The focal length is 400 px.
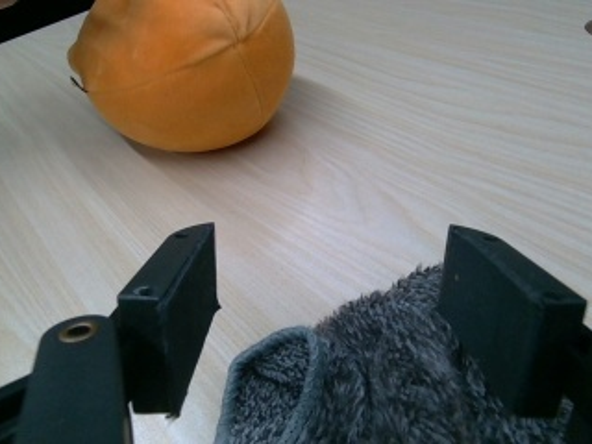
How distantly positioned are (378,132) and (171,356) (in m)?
0.217

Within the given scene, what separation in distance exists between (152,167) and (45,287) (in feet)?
0.322

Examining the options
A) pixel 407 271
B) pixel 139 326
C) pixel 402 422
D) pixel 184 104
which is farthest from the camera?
pixel 184 104

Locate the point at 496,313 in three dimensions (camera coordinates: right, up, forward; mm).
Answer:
(40, -18, 80)

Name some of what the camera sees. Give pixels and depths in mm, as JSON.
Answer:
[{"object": "cloth", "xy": [398, 389], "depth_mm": 119}]

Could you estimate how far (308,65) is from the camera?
1.103ft

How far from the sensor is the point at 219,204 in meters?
0.230

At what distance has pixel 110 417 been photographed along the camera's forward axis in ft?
0.157

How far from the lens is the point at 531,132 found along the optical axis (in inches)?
9.38

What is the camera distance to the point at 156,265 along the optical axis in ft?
0.259

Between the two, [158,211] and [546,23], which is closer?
[158,211]

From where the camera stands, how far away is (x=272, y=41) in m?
0.215

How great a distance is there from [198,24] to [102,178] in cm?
12.3

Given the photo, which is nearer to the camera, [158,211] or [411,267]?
[411,267]

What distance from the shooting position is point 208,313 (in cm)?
9.5

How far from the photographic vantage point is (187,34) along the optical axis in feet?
0.647

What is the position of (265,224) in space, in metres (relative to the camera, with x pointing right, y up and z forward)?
(-0.016, -0.001, 0.213)

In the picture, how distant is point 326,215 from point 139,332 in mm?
153
